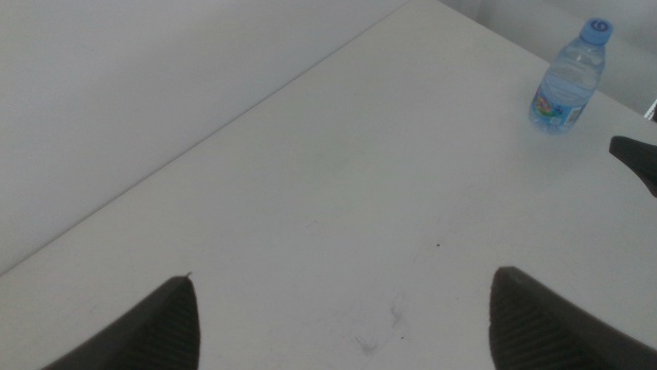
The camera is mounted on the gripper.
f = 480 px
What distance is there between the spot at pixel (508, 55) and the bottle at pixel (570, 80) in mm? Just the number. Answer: 214
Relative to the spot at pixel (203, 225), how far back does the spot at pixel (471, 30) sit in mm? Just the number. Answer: 180
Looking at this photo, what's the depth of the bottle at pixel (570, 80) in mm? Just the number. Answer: 569
